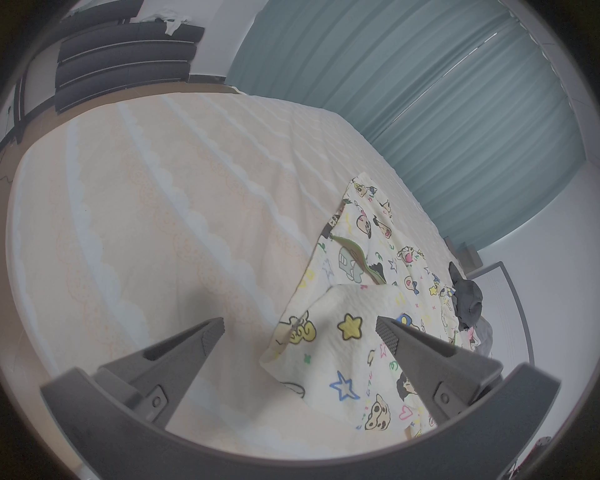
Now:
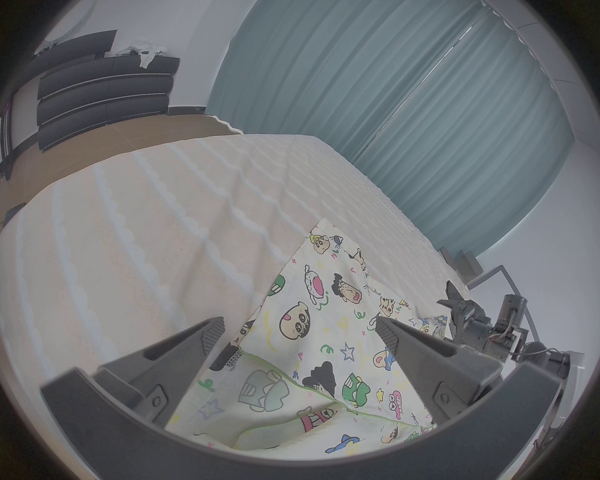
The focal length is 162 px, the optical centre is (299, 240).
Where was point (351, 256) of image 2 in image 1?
[381, 204]
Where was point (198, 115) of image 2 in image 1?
[217, 85]
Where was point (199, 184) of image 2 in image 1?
[264, 125]
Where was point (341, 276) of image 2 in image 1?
[375, 216]
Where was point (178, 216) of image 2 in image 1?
[256, 141]
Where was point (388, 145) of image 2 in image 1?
[406, 131]
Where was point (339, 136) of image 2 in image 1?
[359, 116]
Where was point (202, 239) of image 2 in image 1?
[278, 160]
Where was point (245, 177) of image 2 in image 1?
[295, 130]
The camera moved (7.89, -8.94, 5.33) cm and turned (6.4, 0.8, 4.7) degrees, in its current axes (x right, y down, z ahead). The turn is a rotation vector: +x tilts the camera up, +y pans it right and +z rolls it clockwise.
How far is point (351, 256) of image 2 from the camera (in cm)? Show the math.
Match in image 1: (381, 204)
Lens distortion: too large to triangulate
Depth by eye ≈ 30.1 cm
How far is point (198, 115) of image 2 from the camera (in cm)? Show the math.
Match in image 1: (217, 85)
Lens distortion: too large to triangulate
Depth by eye ≈ 141.7 cm
